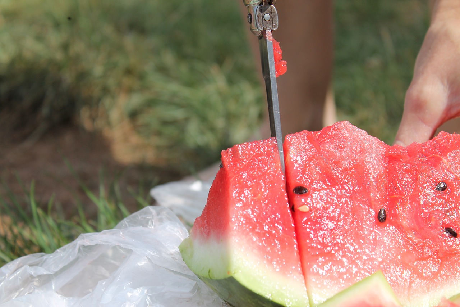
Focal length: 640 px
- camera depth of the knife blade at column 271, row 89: 41.0 centimetres
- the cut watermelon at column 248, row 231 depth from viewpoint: 37.5 centimetres
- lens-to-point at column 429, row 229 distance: 39.5 centimetres
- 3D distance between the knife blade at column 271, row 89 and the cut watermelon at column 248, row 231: 9.5 centimetres
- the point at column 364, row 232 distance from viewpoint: 38.5 centimetres
